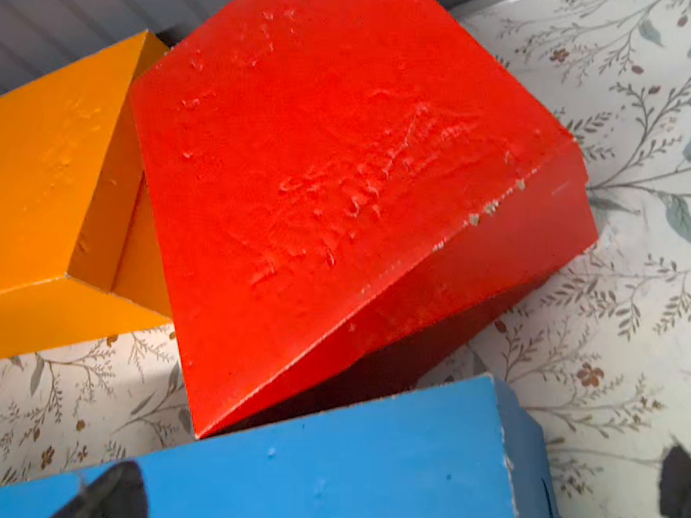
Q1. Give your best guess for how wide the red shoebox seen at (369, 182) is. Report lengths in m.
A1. 0.246 m

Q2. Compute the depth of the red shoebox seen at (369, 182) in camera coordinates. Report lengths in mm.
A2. 315 mm

